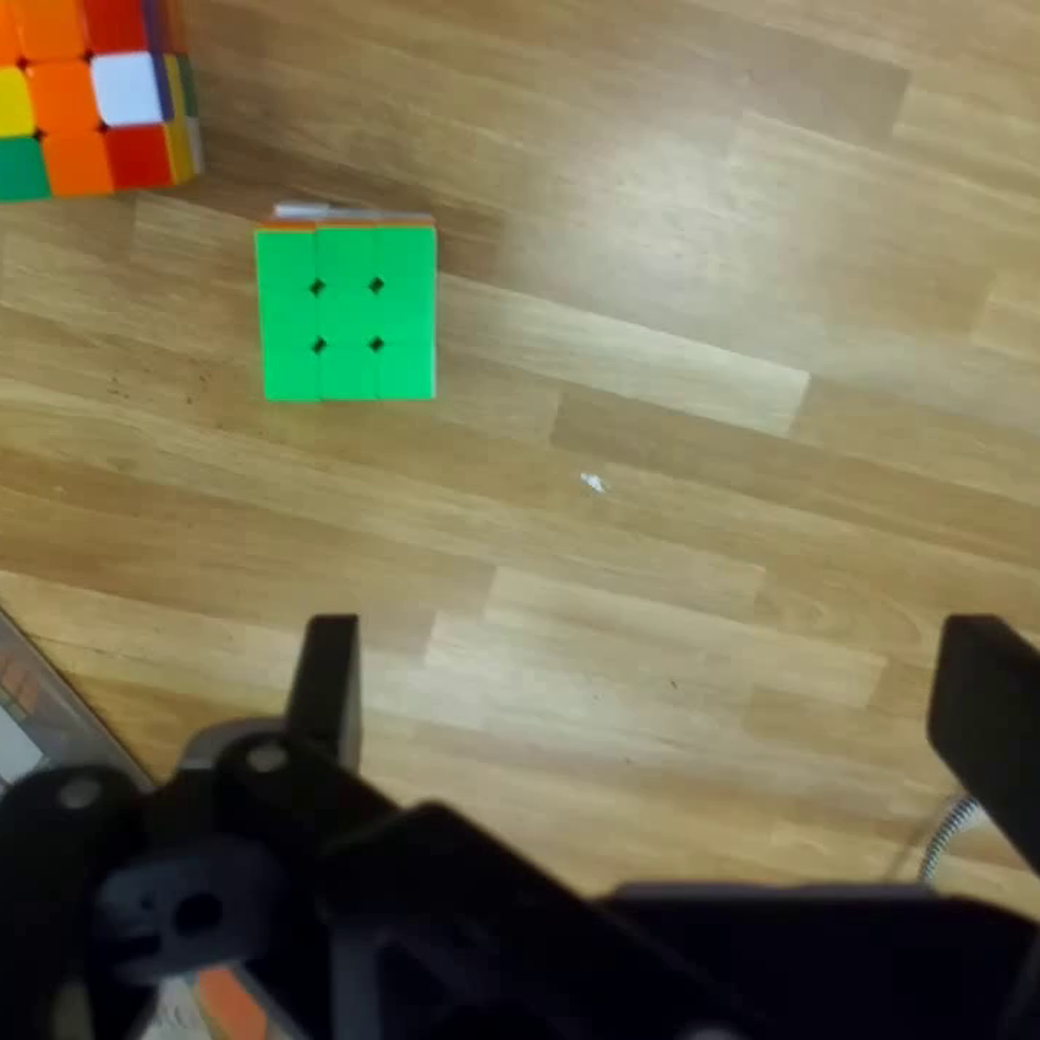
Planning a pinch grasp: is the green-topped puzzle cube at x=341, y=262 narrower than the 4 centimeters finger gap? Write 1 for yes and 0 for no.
0

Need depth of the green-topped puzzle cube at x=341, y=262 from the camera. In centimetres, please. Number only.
33.3

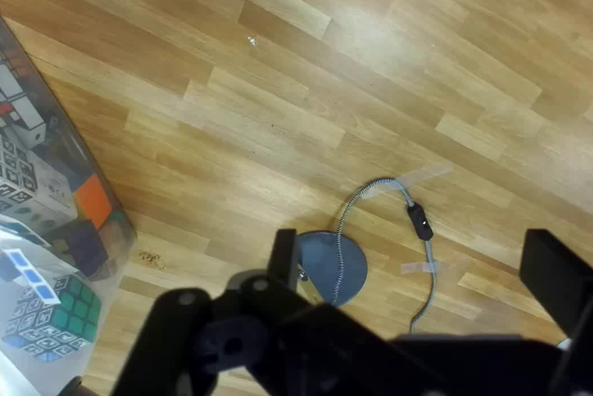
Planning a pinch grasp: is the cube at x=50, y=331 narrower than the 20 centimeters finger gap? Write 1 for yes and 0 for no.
1

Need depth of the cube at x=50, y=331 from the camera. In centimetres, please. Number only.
39.9

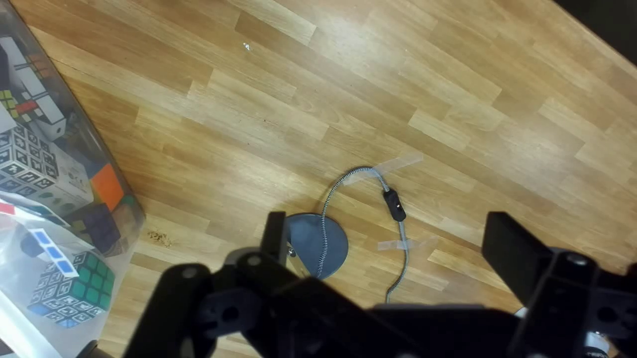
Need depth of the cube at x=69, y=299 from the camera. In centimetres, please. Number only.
39.9

